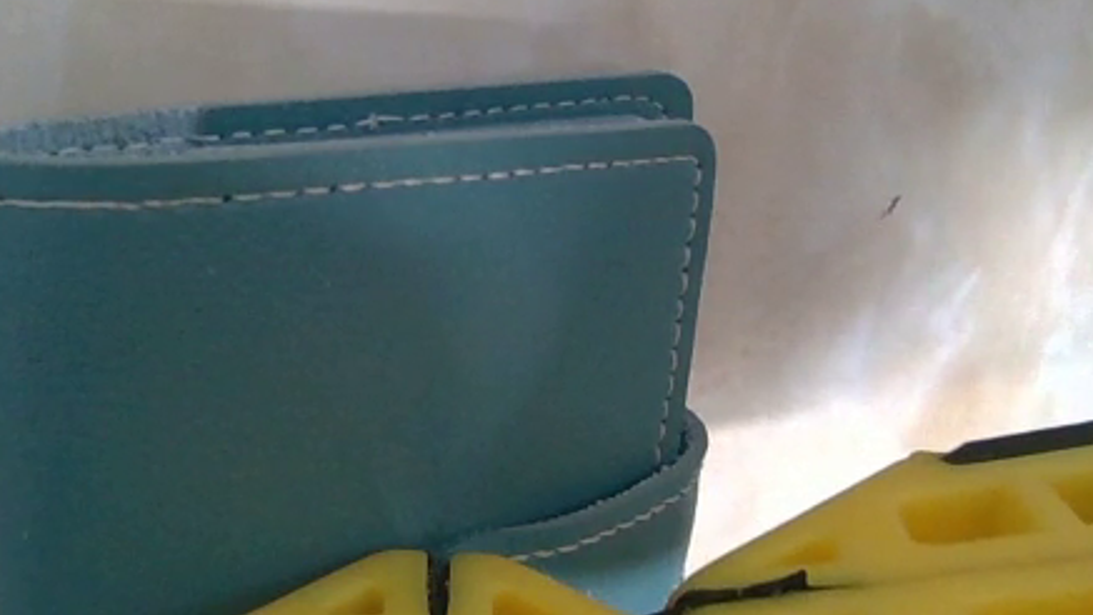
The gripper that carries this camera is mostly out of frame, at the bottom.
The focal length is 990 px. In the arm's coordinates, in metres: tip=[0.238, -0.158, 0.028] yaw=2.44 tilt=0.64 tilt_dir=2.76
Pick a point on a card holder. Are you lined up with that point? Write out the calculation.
Card holder: pixel (323, 393)
Going straight down, the gripper lands at: (346, 527)
Offset right in the picture ≈ -0.011 m
Offset up in the picture ≈ 0.024 m
Picture right, in the arm's axes = (cos(yaw), sin(yaw)) = (cos(2.44), sin(2.44)) = (-0.764, 0.645)
Picture up, in the arm's axes = (-sin(yaw), cos(yaw)) = (-0.645, -0.764)
Move = offset right × picture right + offset up × picture up = -0.011 × (-0.764, 0.645) + 0.024 × (-0.645, -0.764) = (-0.007, -0.025) m
Goal = tip + move = (0.238, -0.158) + (-0.007, -0.025) = (0.231, -0.183) m
Length of the move = √((-0.007)² + (-0.025)²) = 0.026 m
Lined up (within 0.02 m)? 0.026 ≥ 0.02, so no
